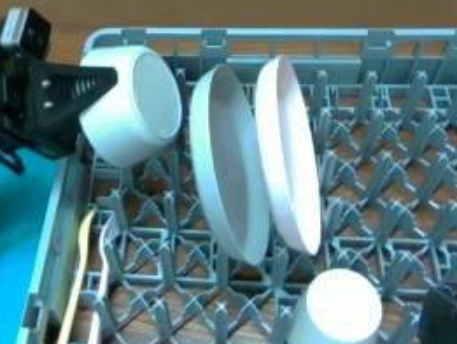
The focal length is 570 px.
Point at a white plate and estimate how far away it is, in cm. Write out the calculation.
Location: (224, 195)
Edge pixels: (212, 70), (241, 261)
Apparent size = √((241 − 212)² + (261 − 70)²) = 193 px
Physical size ≈ 16.5 cm
Depth = focal length × physical size ÷ apparent size = 570 × 16.5 ÷ 193 = 48.7 cm
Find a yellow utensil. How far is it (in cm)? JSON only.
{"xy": [84, 222], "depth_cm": 58.8}
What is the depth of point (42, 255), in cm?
50.8
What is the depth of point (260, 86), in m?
0.480
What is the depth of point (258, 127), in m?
0.459
